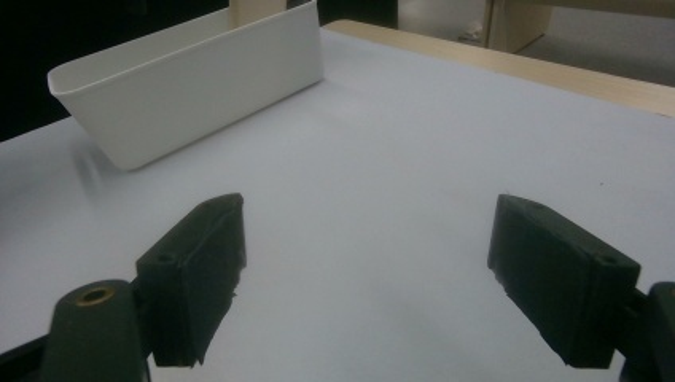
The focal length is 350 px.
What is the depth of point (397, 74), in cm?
42.5
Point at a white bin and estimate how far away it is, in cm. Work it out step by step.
Position in the image: (191, 78)
Edge pixels: (81, 123), (319, 33)
Size in pixels = √((319 - 81)² + (123 - 33)²) = 254 px
Actual size ≈ 25.8 cm
Depth = focal length × actual size / size in pixels = 350 × 25.8 / 254 = 35.6 cm
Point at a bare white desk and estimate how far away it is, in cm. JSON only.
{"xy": [382, 183], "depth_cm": 28.5}
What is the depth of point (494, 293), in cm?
20.3
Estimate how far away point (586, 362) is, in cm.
6.8
